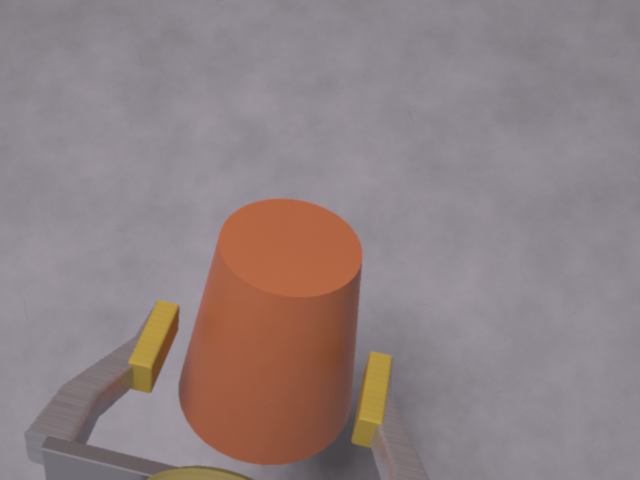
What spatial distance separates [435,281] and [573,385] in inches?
4.91

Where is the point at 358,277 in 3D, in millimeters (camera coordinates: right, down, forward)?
(15, 14, 304)

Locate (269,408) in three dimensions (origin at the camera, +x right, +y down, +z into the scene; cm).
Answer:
(-2.0, 6.7, 31.7)

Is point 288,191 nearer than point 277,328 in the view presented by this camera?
No

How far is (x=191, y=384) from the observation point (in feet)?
1.104

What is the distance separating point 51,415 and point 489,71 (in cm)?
52.4

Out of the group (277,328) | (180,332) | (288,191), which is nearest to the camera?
(277,328)

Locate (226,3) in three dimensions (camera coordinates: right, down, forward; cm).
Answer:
(-8.7, -22.0, 73.7)

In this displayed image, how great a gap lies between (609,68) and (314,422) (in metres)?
0.493

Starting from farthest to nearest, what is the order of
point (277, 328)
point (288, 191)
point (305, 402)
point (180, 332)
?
point (288, 191) > point (180, 332) > point (305, 402) > point (277, 328)

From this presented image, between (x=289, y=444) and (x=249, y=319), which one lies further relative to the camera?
(x=289, y=444)

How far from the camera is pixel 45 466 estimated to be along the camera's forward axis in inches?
10.66

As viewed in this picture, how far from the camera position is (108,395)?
0.294 meters

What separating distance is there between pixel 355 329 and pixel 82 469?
118 mm

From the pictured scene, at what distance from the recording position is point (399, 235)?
2.057 feet

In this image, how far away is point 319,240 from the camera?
0.310 metres

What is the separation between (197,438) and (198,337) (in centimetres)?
26.3

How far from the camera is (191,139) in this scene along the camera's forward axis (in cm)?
67.4

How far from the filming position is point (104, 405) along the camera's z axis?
29.5 centimetres

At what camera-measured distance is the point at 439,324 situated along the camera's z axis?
1.949 feet

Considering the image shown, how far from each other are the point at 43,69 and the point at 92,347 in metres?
0.272

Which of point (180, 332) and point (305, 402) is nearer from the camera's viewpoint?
point (305, 402)

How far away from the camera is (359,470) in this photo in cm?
55.1
